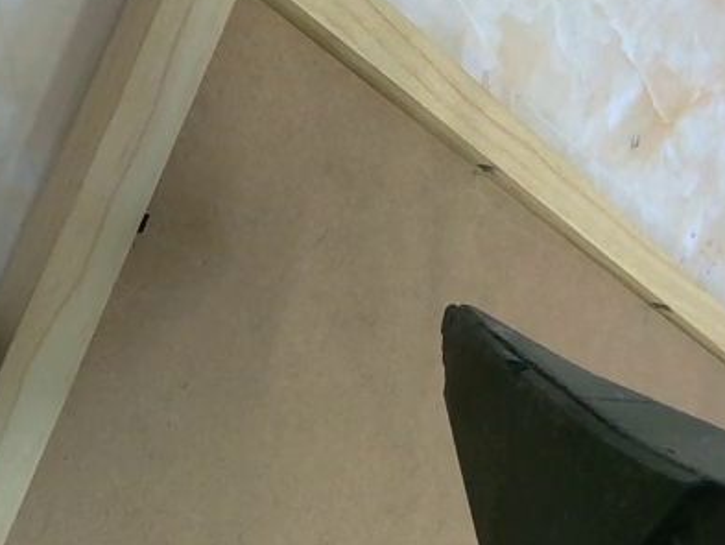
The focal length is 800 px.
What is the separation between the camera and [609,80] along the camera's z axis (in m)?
0.289

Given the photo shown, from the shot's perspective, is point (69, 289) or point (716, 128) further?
point (716, 128)

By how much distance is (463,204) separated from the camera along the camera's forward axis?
0.760 feet

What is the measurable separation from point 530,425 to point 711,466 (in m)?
0.032

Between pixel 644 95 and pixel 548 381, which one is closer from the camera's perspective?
pixel 548 381

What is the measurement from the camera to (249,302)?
183 millimetres

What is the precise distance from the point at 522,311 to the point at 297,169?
105 millimetres

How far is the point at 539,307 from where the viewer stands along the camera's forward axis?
26.9 centimetres

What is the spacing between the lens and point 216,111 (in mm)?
167

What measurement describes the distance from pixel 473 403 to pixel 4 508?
0.087m

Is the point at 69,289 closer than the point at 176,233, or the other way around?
the point at 69,289

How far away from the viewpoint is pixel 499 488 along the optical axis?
12.7cm

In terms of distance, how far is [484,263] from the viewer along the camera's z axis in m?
0.244

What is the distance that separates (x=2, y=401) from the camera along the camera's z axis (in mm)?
138

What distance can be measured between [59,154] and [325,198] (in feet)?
0.220

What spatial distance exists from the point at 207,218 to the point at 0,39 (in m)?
0.057

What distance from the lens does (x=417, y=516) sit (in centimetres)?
24.3

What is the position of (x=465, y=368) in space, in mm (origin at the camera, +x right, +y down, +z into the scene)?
(16, 16, 141)

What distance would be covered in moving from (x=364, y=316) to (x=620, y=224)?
0.386 feet

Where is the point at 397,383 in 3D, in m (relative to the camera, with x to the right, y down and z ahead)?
(0.008, 0.030, 0.226)

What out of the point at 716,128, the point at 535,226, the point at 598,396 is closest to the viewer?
the point at 598,396

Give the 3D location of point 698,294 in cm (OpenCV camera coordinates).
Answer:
(12.6, 0.8, 33.7)

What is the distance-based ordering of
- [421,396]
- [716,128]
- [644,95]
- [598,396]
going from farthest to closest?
[716,128] > [644,95] > [421,396] > [598,396]
